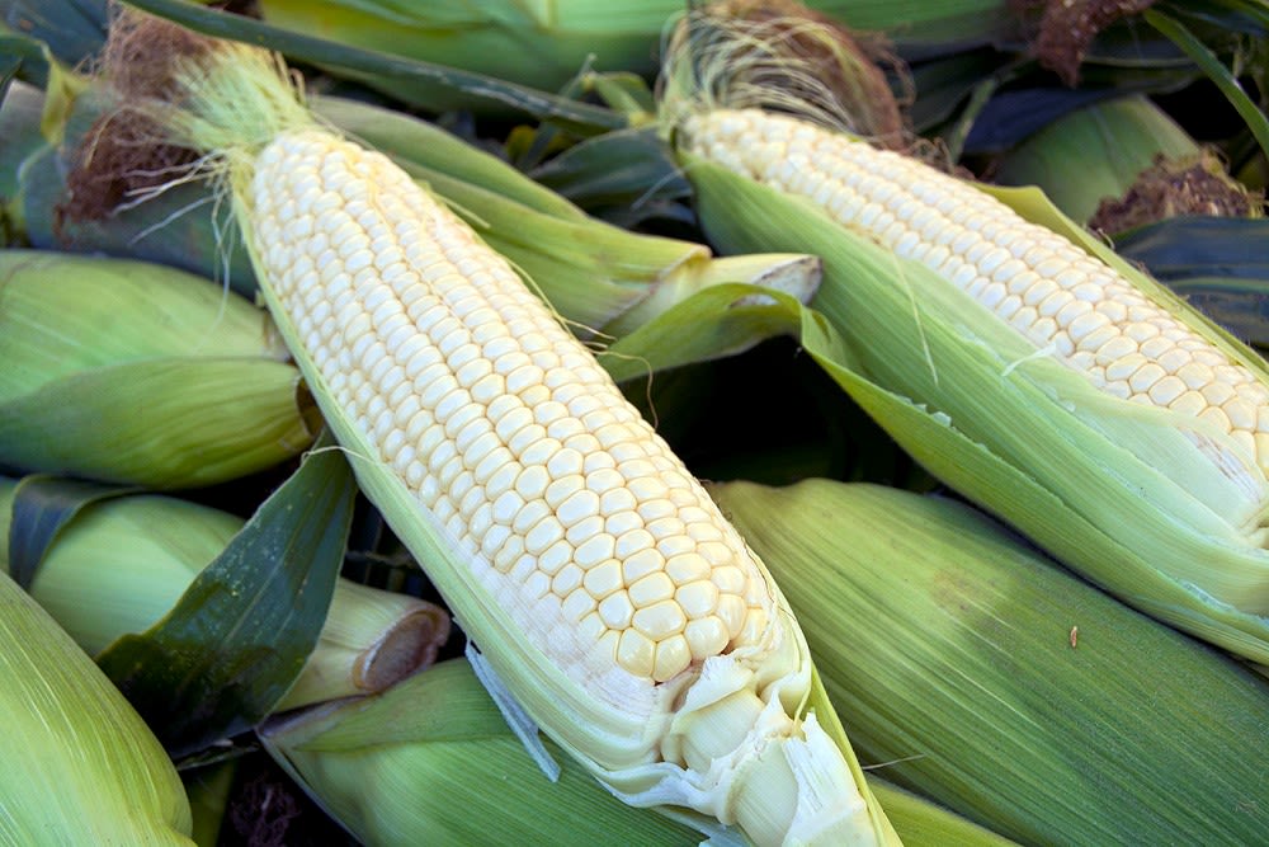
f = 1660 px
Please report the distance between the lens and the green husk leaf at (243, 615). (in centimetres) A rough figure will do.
It's about 44 centimetres away.

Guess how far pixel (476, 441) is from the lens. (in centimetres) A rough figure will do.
I'd estimate 40 centimetres.

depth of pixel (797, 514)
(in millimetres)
Pixel (797, 514) sits about 433 millimetres away.

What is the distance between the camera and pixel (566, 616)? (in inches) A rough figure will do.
Maybe 15 inches.

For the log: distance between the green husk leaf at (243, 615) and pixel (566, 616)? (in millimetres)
~110 millimetres

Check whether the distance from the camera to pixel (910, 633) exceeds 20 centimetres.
yep

